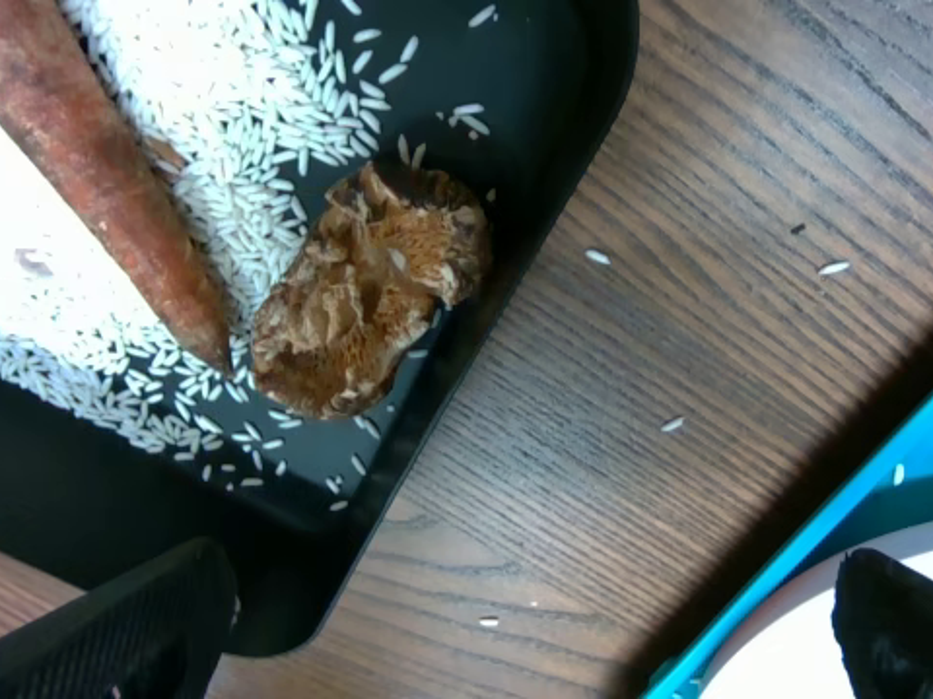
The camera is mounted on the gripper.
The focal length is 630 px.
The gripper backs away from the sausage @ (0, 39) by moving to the right.
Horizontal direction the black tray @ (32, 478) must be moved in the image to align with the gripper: right.
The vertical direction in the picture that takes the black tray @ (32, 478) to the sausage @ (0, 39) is up.
